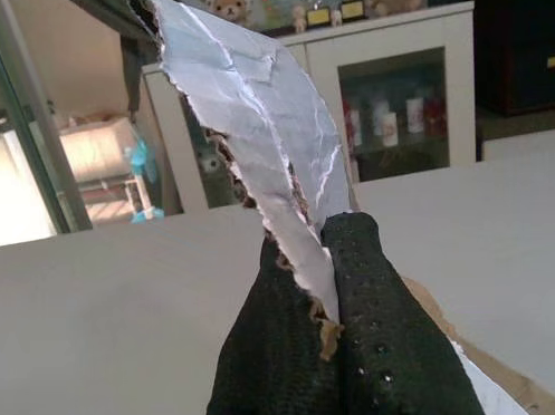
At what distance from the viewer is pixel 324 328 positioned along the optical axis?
6.4 centimetres

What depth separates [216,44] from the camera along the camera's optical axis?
9.1 centimetres

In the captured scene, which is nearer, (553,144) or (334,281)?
(334,281)

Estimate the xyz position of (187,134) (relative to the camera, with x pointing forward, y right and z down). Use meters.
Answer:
(0.975, -0.193, -0.155)

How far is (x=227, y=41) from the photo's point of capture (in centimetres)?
9.5

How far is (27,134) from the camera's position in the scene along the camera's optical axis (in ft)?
4.009

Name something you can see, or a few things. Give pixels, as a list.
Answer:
- torn paper [248,106]

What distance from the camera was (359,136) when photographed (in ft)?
3.381

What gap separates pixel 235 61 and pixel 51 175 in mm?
1340

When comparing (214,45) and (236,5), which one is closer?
(214,45)

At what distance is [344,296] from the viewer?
6.8 cm

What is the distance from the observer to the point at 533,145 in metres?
0.985

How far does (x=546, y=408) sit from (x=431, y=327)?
0.231 metres

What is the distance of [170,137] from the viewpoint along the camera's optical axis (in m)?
0.971

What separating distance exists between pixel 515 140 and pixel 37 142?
119.9 cm

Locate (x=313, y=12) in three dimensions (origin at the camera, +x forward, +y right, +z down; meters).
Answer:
(1.084, 0.085, -0.464)

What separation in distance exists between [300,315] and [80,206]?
137.1 centimetres

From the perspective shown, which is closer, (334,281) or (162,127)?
(334,281)
